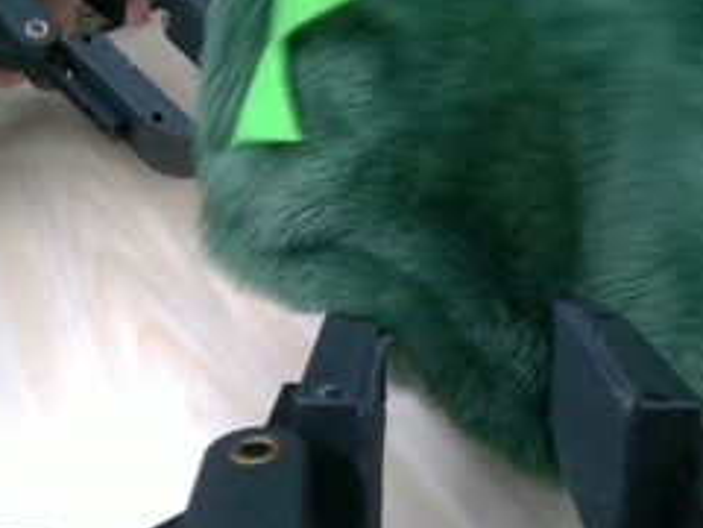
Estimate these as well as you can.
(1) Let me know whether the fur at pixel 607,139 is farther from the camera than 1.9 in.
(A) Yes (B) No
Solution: (A)
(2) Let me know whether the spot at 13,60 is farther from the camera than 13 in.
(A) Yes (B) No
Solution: (B)
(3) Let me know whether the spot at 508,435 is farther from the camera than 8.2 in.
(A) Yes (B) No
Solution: (B)
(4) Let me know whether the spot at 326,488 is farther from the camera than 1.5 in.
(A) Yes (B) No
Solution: (A)
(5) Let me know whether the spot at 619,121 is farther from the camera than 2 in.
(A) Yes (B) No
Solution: (A)
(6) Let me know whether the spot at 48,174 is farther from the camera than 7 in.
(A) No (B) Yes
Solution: (B)
